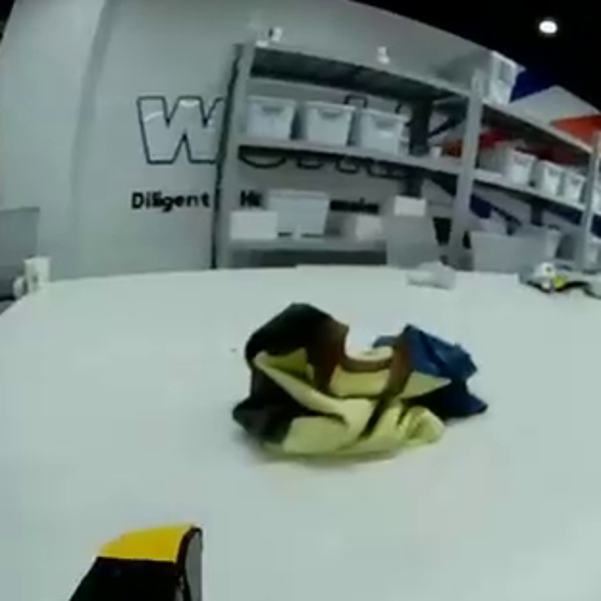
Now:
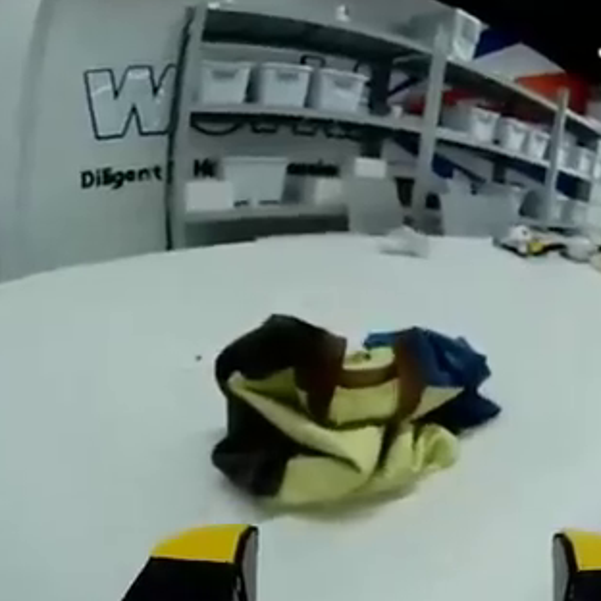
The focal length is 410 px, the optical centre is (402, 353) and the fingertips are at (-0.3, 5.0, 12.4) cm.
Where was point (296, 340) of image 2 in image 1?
[307, 322]
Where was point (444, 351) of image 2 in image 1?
[433, 348]
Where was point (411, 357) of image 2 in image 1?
[403, 348]
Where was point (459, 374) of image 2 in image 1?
[445, 367]
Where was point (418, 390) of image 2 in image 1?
[406, 373]
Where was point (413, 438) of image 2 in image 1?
[400, 413]
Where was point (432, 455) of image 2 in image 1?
[417, 431]
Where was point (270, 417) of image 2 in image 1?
[284, 386]
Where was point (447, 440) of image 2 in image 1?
[432, 420]
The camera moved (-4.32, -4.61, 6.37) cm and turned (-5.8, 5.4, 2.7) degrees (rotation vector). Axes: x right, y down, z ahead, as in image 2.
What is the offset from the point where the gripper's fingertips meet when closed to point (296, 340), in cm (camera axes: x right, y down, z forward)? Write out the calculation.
Same point in image 1: (307, 322)
Lens distortion: small
Corrected for the turn = (307, 322) rotated by (5.8, -5.4, -2.7) degrees = (261, 284)
Parallax in y = 284 - 340 = -56 px
Pixels from centre = 284 - 353 = -69 px
Depth = (focal length * move down - pixels from centre * move ahead) / parallax = (410 * (-4.61) - (-69) * 6.37) / (-56) = (-1890.1 - (-439.53)) / (-56) = -1450.57 / (-56) = 25.9 cm
Right of the camera ~ -6.9 cm
Down from the camera ~ -0.8 cm
Offset = (right, down, depth) - fingertips = (-6.9, -0.8, 25.9) - (-0.3, 5.0, 12.4) = (-6.6, -5.8, 13.5) cm
Between the fingers? no
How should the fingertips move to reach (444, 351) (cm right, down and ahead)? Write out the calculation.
Same point in image 1: (433, 348)
Lens distortion: small
Corrected for the turn = (433, 348) rotated by (5.8, -5.4, -2.7) degrees = (393, 306)
Parallax in x = 393 - 444 = -51 px
Pixels from centre = 393 - 402 = -9 px
Depth = (focal length * move right - pixels from centre * move ahead) / parallax = (410 * (-4.32) - (-9) * 6.37) / (-51) = (-1771.2 - (-57.33)) / (-51) = -1713.87 / (-51) = 33.6 cm
Right of the camera = (x - centre x) * depth / focal length = (444 - 402) * 33.6 / 410 = 3.4 cm
Down from the camera = (y - centre y) * depth / focal length = (351 - 353) * 33.6 / 410 = -0.2 cm
Offset = (right, down, depth) - fingertips = (3.4, -0.2, 33.6) - (-0.3, 5.0, 12.4) = (3.7, -5.2, 21.2) cm
Between the fingers? no
